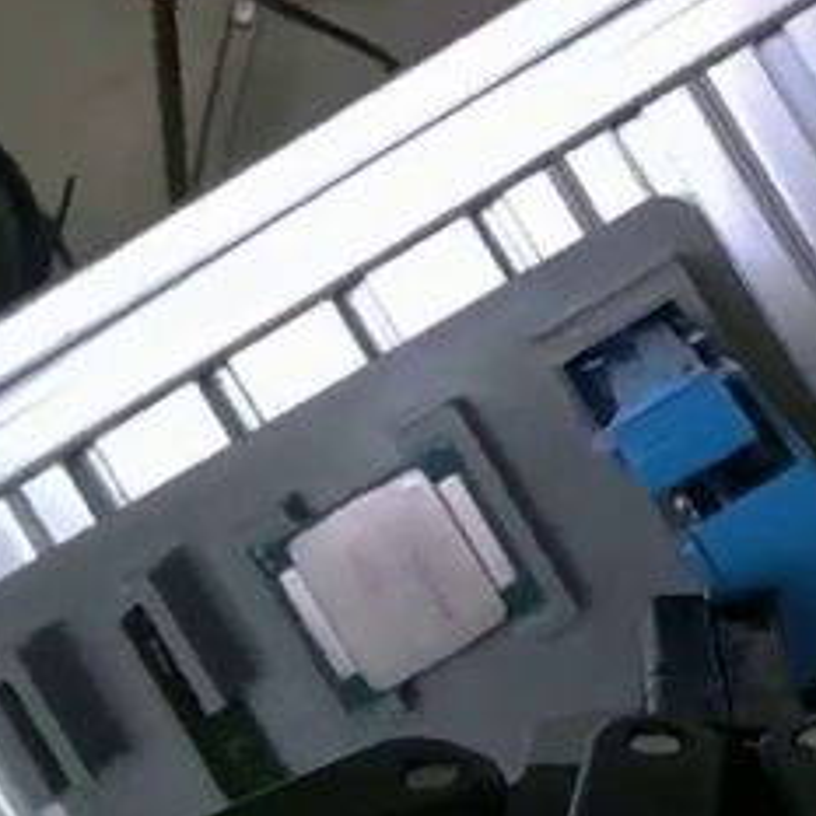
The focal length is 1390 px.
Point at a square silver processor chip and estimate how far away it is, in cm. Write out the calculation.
Position in the image: (393, 583)
Endpoints: (311, 633), (490, 523)
Apparent size = sqrt((490 - 311)^2 + (633 - 523)^2) = 210 px
True size ≈ 5.0 cm
Depth = focal length * true size / apparent size = 1390 * 5.0 / 210 = 33.1 cm
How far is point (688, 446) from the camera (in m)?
0.193
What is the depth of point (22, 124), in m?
1.128
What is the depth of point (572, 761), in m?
0.124
